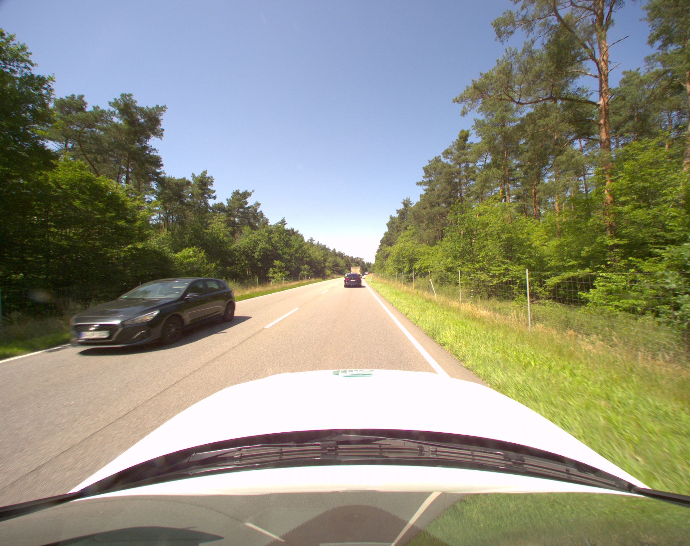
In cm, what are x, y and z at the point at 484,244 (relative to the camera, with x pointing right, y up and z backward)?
(976, 192, -1878)

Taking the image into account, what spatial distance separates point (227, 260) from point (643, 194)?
40959 mm

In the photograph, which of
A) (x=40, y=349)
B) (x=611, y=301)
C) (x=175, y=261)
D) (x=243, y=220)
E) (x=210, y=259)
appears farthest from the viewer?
(x=243, y=220)

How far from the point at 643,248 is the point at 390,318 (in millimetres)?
11272

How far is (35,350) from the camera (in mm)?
5591

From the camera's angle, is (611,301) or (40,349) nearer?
(40,349)

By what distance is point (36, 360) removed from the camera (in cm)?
483

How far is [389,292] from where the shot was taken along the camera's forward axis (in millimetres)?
18409

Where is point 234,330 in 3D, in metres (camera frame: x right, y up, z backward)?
(-3.15, -1.58, -7.05)

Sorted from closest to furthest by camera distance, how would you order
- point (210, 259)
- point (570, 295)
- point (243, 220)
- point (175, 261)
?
point (570, 295)
point (175, 261)
point (210, 259)
point (243, 220)

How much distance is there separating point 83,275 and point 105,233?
2.89 m

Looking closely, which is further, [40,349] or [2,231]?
[2,231]

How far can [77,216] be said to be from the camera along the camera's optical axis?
56.5 ft

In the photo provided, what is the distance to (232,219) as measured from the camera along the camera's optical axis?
1934 inches

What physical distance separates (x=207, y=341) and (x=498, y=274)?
65.6ft

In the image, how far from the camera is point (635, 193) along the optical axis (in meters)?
12.7

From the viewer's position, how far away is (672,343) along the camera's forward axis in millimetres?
6025

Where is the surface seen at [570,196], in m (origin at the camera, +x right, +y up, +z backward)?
(10.36, 3.48, -12.13)

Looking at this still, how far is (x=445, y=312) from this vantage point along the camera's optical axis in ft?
31.1

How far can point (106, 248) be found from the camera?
61.0 ft

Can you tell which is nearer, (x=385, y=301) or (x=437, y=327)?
(x=437, y=327)

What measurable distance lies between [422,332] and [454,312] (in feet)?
10.8

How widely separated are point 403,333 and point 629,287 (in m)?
9.45
